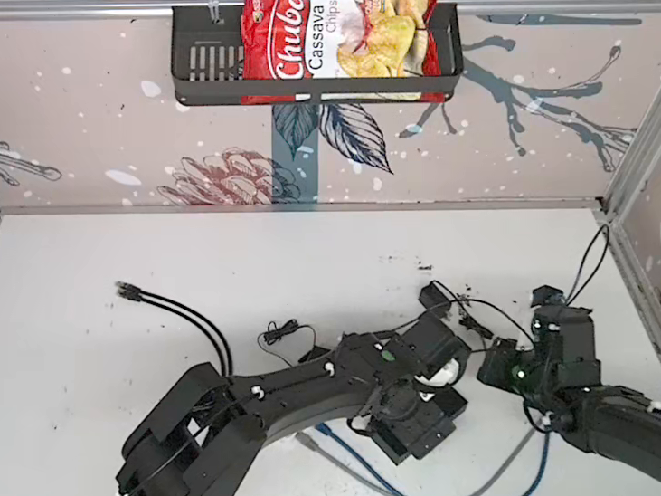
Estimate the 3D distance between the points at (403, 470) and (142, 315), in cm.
48.3
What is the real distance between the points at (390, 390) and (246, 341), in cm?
38.8
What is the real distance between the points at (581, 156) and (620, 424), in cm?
73.8
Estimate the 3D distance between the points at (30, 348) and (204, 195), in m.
0.433
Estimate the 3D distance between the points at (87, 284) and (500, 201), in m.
0.803
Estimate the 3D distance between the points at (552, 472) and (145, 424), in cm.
62.2
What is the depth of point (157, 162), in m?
1.229
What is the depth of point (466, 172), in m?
1.249
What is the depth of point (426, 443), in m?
0.848
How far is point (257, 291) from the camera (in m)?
1.121
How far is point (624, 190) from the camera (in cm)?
124.7
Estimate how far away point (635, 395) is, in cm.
67.2
